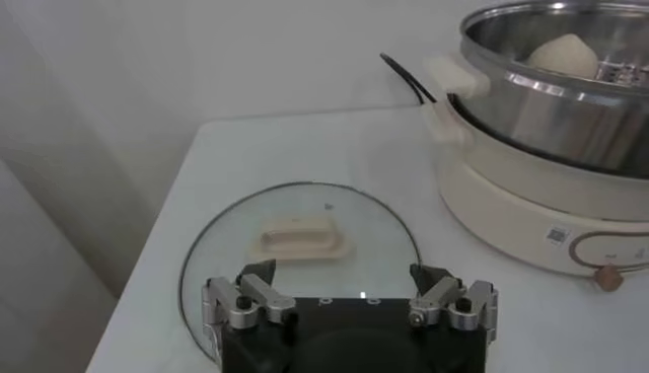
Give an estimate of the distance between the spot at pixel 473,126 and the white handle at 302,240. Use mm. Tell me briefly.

roughly 222 millimeters

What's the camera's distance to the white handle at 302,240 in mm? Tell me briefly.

Roughly 379 millimeters.

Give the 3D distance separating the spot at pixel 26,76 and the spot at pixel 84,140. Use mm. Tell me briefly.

Approximately 136 millimeters.

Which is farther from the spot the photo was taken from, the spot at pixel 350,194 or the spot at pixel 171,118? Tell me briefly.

the spot at pixel 171,118

